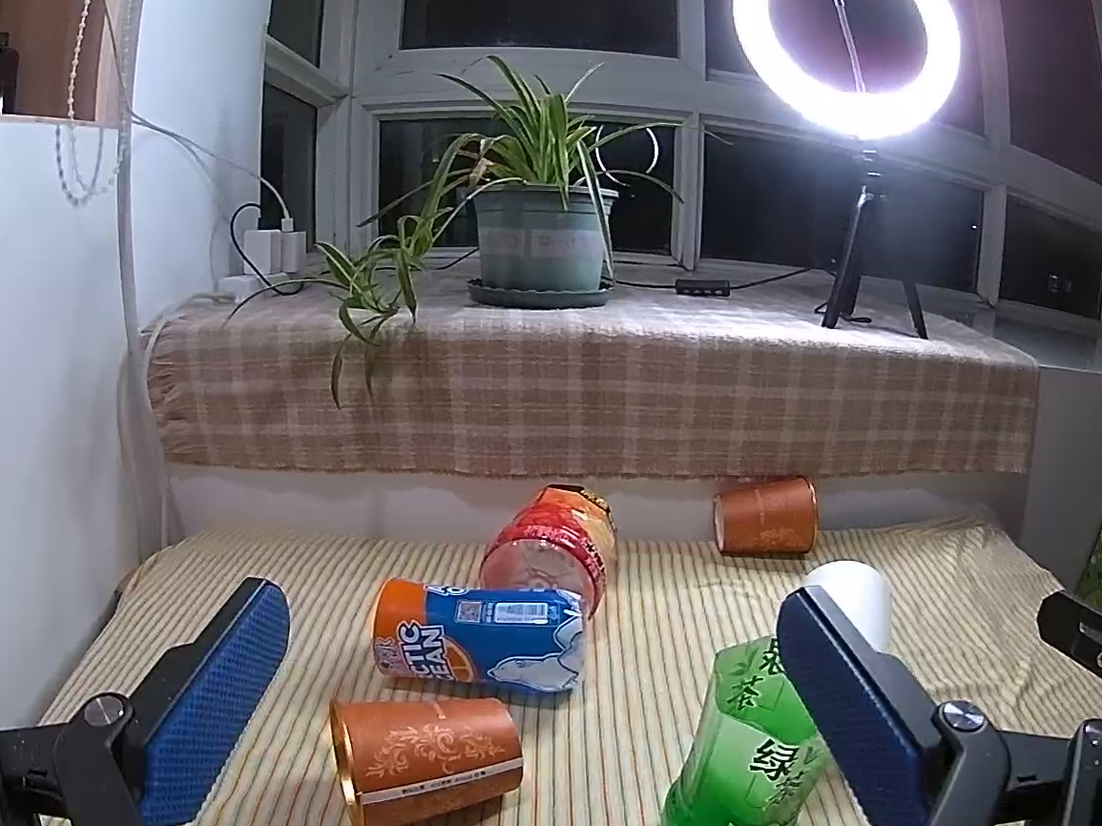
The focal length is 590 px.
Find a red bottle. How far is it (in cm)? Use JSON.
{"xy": [550, 548], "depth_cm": 36.8}
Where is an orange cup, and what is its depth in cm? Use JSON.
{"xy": [430, 758], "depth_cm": 23.0}
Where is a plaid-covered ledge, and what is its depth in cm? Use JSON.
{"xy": [592, 401], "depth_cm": 48.7}
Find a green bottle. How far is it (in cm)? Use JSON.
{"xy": [750, 758], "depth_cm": 17.7}
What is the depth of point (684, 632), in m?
0.399
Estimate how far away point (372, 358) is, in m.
0.467
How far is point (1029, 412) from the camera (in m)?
0.483
